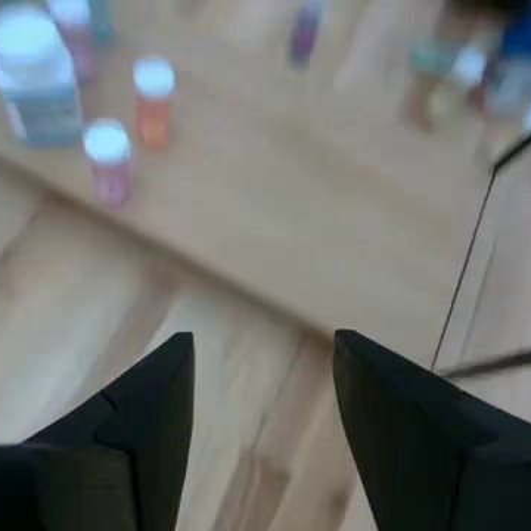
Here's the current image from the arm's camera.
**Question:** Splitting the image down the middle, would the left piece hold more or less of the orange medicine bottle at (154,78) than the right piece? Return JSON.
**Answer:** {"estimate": "more"}

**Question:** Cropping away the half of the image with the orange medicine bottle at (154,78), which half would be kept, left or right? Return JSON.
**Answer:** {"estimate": "right"}

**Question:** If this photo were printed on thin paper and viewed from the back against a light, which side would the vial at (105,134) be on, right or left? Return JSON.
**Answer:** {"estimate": "right"}

